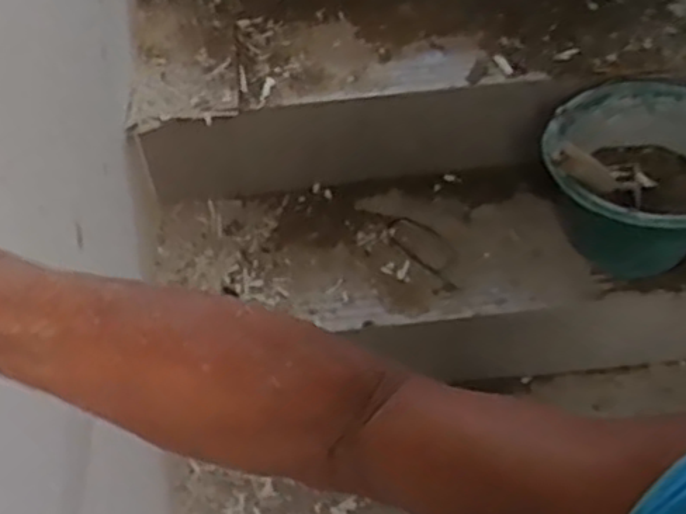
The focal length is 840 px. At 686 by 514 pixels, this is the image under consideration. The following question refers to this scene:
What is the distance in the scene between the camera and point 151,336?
1.036ft

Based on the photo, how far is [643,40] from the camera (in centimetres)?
114.9

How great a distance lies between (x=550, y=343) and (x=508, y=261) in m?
0.130

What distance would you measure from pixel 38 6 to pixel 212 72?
36.7cm

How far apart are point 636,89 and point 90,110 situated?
2.318 feet

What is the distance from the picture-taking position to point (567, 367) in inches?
48.46

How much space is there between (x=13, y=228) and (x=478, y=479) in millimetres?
543

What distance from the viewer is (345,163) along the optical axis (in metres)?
1.302

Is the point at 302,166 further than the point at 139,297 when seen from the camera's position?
Yes

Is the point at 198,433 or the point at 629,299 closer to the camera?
the point at 198,433

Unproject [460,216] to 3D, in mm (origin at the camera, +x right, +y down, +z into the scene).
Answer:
(172, -59, 1231)

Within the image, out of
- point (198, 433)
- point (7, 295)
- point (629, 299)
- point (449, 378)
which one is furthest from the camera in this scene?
point (449, 378)

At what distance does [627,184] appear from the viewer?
1107mm

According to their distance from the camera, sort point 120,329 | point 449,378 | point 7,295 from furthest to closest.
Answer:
point 449,378 → point 120,329 → point 7,295

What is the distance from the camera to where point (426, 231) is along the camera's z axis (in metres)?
1.219

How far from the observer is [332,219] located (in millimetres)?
1236

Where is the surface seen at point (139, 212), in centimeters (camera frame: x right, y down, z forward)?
(-27.5, -6.0, 113.6)

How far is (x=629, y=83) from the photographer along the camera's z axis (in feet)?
3.754

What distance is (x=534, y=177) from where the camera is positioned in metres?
1.313

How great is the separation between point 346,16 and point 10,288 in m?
1.098

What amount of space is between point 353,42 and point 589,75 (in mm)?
341

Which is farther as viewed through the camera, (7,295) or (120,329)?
(120,329)

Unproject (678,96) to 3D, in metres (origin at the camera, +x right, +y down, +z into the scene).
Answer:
(0.442, -0.212, 1.110)
